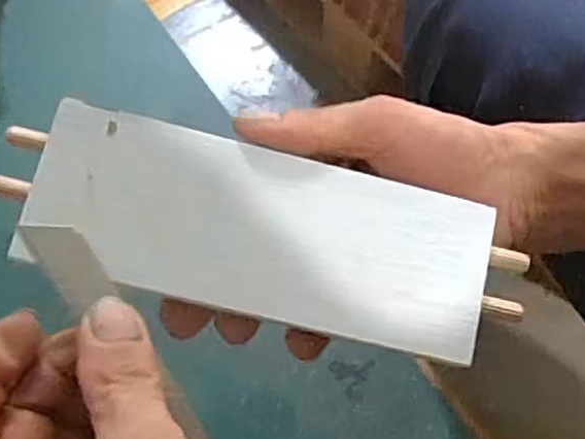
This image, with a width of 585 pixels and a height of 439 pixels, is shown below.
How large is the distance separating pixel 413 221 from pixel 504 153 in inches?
2.15

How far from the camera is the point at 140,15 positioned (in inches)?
33.64

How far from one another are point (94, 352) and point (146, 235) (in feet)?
0.172

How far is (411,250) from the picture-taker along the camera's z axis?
0.900ft

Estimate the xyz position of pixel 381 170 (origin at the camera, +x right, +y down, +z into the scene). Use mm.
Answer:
(36, -20, 281)

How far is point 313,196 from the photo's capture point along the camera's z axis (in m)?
0.276

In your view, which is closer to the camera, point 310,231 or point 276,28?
point 310,231

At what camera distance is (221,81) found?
0.971 metres

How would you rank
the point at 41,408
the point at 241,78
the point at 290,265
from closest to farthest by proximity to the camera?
the point at 41,408 < the point at 290,265 < the point at 241,78

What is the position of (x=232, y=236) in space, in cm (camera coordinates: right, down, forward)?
(-2.3, 0.6, 27.0)

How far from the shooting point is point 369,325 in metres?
0.267

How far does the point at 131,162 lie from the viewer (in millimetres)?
273

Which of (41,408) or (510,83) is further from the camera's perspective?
(510,83)

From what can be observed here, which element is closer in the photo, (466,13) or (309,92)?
(466,13)

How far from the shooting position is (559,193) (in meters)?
0.300

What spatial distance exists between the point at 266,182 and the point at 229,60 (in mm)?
742

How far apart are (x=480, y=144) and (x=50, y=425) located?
191 mm

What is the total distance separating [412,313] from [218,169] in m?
0.093

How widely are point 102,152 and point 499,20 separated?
0.752 feet

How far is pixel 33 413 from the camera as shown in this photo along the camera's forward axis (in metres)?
0.241

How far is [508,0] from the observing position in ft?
1.250

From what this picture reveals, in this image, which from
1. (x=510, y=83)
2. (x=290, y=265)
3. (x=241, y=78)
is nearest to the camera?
(x=290, y=265)

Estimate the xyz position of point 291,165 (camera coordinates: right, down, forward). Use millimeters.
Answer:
(0, -21, 278)
